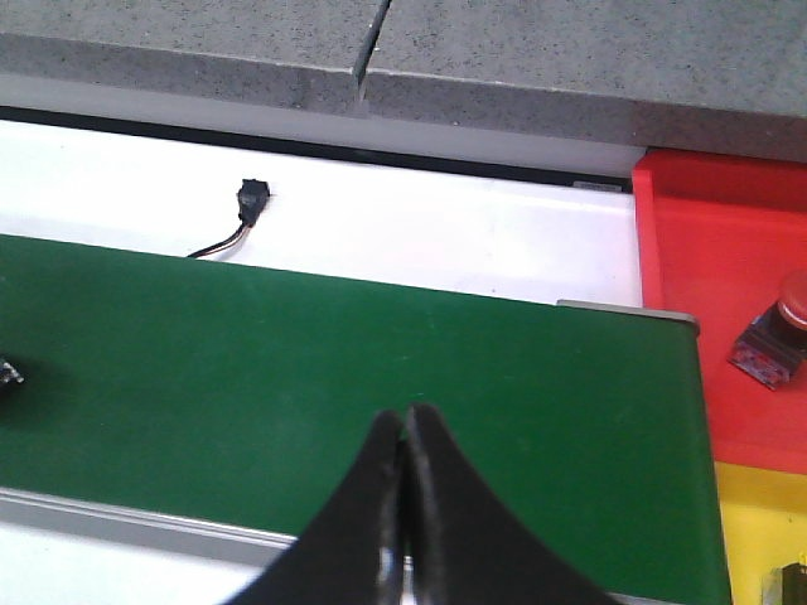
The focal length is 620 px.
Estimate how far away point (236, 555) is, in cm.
31.7
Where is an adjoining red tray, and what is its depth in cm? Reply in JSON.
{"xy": [721, 219], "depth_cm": 48.8}
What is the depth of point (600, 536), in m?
0.283
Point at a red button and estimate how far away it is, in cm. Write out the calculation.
Pixel: (795, 284)
Endpoints: (792, 272), (792, 324)
Size in pixels = 324 - 272 = 52 px
Actual size ≈ 3.0 cm
Distance = focal length * actual size / size in pixels = 620 * 3.0 / 52 = 35.8 cm
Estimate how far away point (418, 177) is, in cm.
52.1
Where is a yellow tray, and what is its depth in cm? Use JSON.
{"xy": [763, 503], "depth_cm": 35.2}
